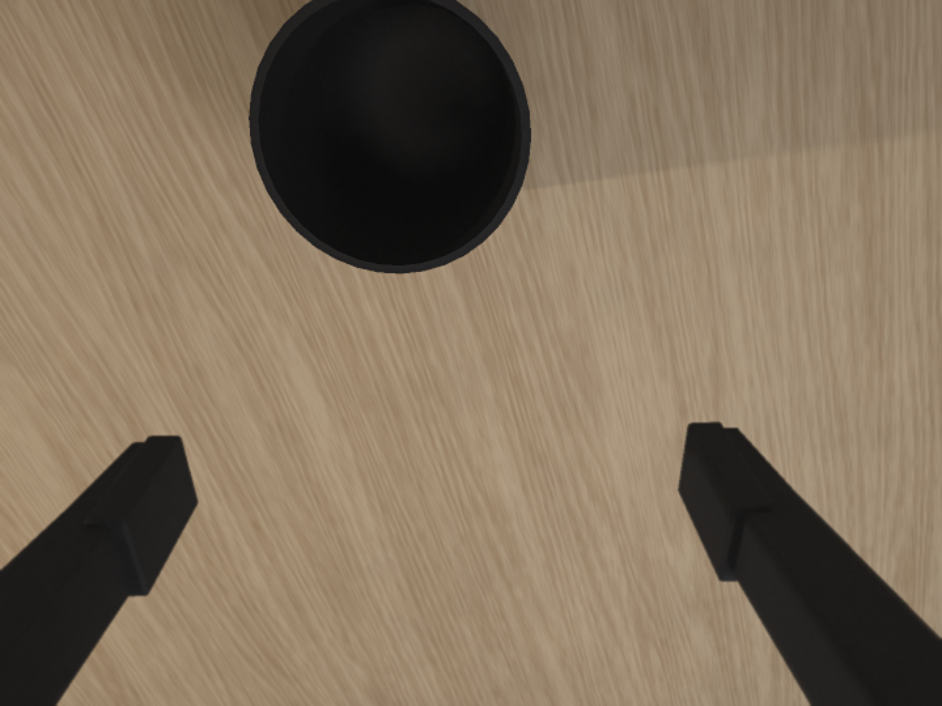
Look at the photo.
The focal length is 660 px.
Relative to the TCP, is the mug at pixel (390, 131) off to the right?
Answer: no
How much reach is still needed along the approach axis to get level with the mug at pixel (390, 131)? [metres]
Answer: around 0.224m
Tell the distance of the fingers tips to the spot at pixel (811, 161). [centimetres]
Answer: around 28.2cm
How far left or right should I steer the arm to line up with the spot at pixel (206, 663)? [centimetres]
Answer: 17.6cm to the left
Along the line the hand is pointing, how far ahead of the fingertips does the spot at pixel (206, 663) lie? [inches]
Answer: around 8.9in
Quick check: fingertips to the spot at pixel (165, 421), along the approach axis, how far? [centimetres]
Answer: around 22.8cm
